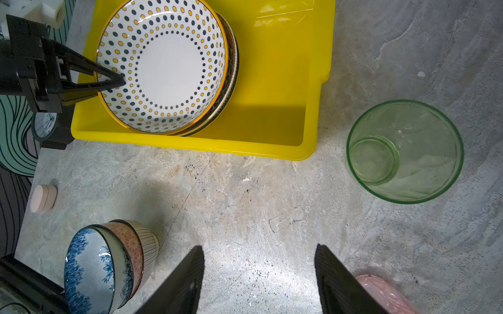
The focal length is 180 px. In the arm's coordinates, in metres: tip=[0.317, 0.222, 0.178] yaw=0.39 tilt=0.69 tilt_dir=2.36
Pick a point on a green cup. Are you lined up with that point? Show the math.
Green cup: at (404, 148)
Going straight down, the gripper lands at: (292, 210)
Error right in the picture ≈ 0.137 m
Error up in the picture ≈ 0.073 m
Picture right, in the arm's axes = (cos(yaw), sin(yaw)) = (cos(0.39), sin(0.39)) = (0.925, 0.380)
Picture up, in the arm's axes = (-sin(yaw), cos(yaw)) = (-0.380, 0.925)
Move = error right × picture right + error up × picture up = 0.137 × (0.925, 0.380) + 0.073 × (-0.380, 0.925) = (0.099, 0.120) m
New position = tip + move = (0.317, 0.222) + (0.099, 0.120) = (0.416, 0.342) m
Length of the move = √(0.099² + 0.120²) = 0.156 m
Lined up (within 0.02 m)? 0.156 ≥ 0.02, so no
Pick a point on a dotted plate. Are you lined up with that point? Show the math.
Dotted plate: at (163, 44)
Going straight down, the gripper lands at: (292, 210)
Error right in the picture ≈ -0.199 m
Error up in the picture ≈ 0.254 m
Picture right, in the arm's axes = (cos(yaw), sin(yaw)) = (cos(0.39), sin(0.39)) = (0.925, 0.380)
Picture up, in the arm's axes = (-sin(yaw), cos(yaw)) = (-0.380, 0.925)
Move = error right × picture right + error up × picture up = -0.199 × (0.925, 0.380) + 0.254 × (-0.380, 0.925) = (-0.281, 0.159) m
New position = tip + move = (0.317, 0.222) + (-0.281, 0.159) = (0.036, 0.381) m
Length of the move = √((-0.281)² + 0.159²) = 0.323 m
Lined up (within 0.02 m)? 0.323 ≥ 0.02, so no
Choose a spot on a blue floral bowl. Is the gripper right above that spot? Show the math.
Blue floral bowl: at (98, 269)
Going straight down, the gripper lands at: (292, 210)
Error right in the picture ≈ -0.300 m
Error up in the picture ≈ -0.089 m
Picture right, in the arm's axes = (cos(yaw), sin(yaw)) = (cos(0.39), sin(0.39)) = (0.925, 0.380)
Picture up, in the arm's axes = (-sin(yaw), cos(yaw)) = (-0.380, 0.925)
Move = error right × picture right + error up × picture up = -0.300 × (0.925, 0.380) + (-0.089) × (-0.380, 0.925) = (-0.244, -0.196) m
New position = tip + move = (0.317, 0.222) + (-0.244, -0.196) = (0.073, 0.026) m
Length of the move = √((-0.244)² + (-0.196)²) = 0.313 m
Lined up (within 0.02 m)? 0.313 ≥ 0.02, so no
